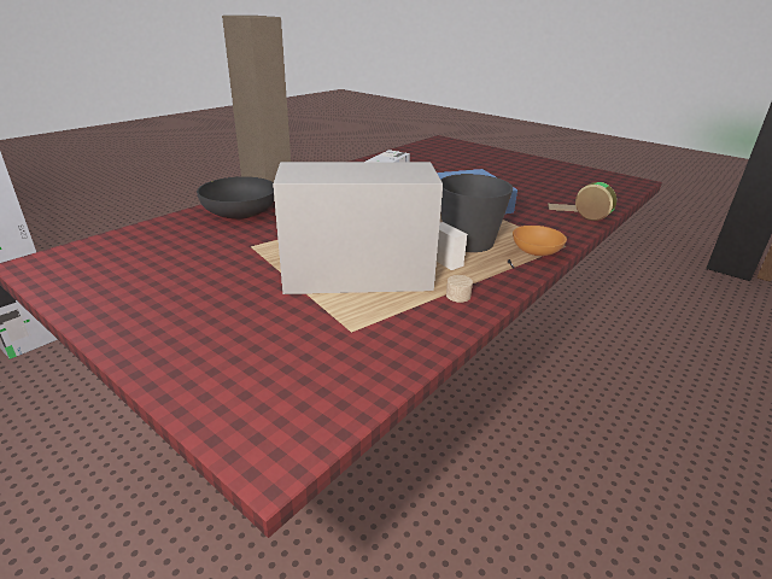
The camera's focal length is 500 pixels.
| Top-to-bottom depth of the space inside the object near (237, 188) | 5.3 centimeters |
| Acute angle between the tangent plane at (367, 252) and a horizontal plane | 90° |
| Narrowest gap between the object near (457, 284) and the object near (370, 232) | 2.3 centimeters |
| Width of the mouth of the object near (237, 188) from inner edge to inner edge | 16.7 centimeters |
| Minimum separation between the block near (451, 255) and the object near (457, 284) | 7.2 centimeters |
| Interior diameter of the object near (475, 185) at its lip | 13.8 centimeters |
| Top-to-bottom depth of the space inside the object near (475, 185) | 11.5 centimeters |
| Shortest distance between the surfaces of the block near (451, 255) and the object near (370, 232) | 2.0 centimeters |
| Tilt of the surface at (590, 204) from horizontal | 90° |
